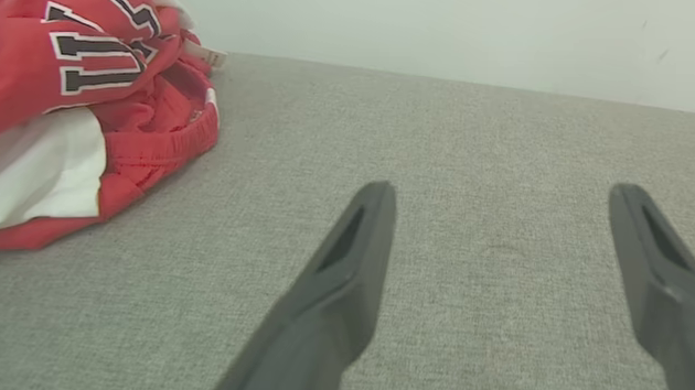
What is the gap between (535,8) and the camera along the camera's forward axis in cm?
59.7

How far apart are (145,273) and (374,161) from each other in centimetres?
13.9

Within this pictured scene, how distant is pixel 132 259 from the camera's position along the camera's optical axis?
0.28 m

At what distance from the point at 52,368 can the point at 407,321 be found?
14.0 centimetres

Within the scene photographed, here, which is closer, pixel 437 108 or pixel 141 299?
pixel 141 299

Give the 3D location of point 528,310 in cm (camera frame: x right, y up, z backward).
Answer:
(8.4, -5.4, -23.7)

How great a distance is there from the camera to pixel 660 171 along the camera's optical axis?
0.33m

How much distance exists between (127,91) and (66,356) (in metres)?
0.14

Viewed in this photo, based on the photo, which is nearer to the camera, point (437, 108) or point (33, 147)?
point (33, 147)

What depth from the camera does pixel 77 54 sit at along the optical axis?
279mm

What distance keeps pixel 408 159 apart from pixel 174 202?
13.4cm

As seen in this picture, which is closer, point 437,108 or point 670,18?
point 437,108

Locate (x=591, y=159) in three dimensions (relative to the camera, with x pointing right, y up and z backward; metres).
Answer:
(0.167, 0.025, -0.341)

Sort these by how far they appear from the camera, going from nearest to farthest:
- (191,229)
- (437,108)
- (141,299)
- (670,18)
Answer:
(141,299)
(191,229)
(437,108)
(670,18)

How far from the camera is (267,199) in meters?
0.31

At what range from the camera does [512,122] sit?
39.1cm

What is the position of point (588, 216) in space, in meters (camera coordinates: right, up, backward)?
(0.138, -0.013, -0.286)

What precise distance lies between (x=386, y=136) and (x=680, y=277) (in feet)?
0.99

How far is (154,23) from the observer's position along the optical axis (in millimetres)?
341

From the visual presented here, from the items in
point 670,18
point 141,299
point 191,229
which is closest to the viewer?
point 141,299

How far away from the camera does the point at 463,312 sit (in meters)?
0.24

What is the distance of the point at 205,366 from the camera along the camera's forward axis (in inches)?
9.14

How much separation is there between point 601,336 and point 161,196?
24.0 centimetres
